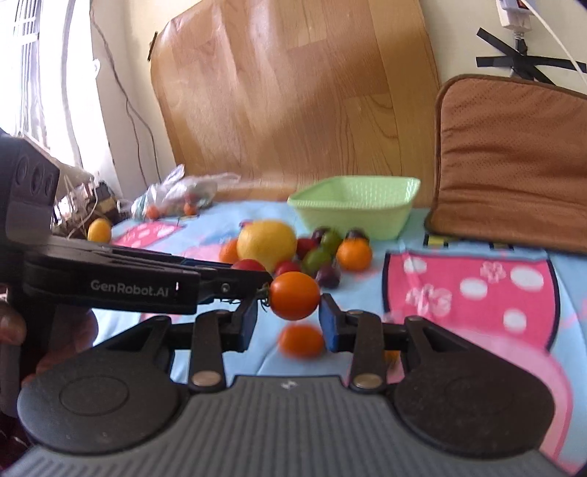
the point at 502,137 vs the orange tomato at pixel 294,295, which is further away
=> point at 502,137
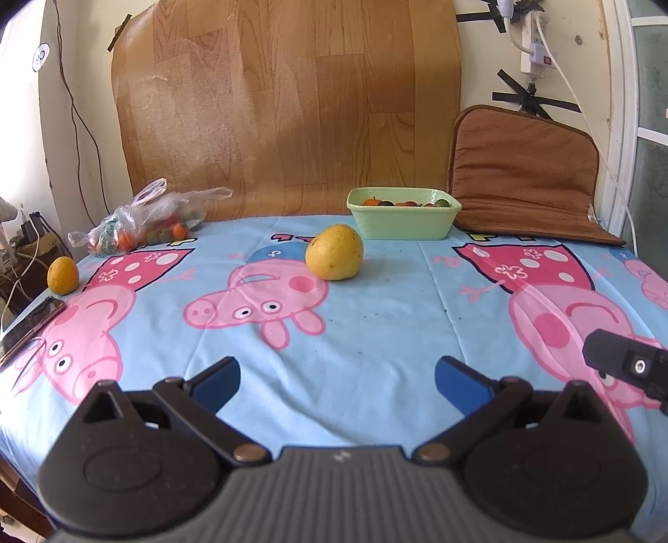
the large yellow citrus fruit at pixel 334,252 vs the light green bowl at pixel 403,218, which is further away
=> light green bowl
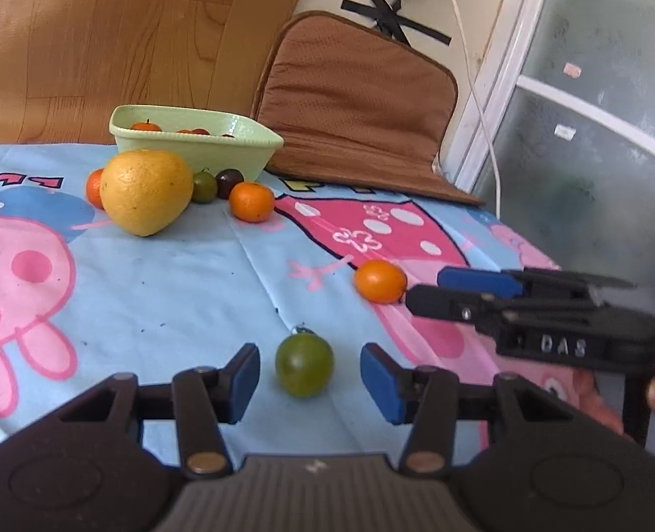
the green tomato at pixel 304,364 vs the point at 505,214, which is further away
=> point at 505,214
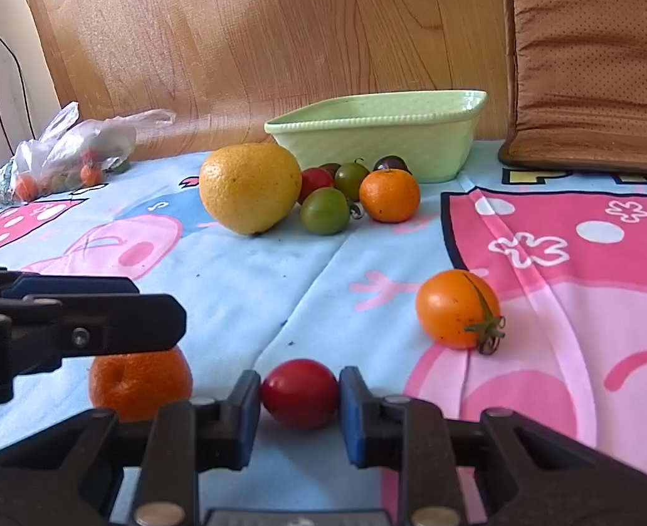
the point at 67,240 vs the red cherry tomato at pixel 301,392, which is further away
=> point at 67,240
